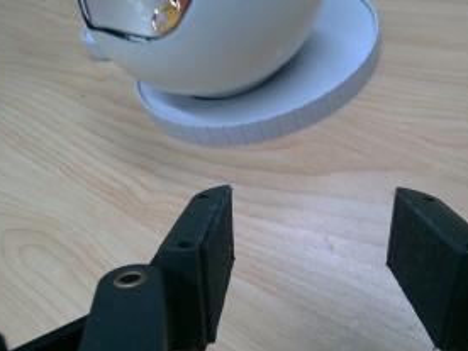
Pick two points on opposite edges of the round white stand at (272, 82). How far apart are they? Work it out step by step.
Actual size ≈ 14.1 cm
Endpoints: (165, 129), (378, 37)
Apparent size = √((378 - 165)² + (129 - 37)²) = 232 px
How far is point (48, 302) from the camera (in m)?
0.177
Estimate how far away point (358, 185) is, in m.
0.179
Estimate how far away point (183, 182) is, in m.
0.205
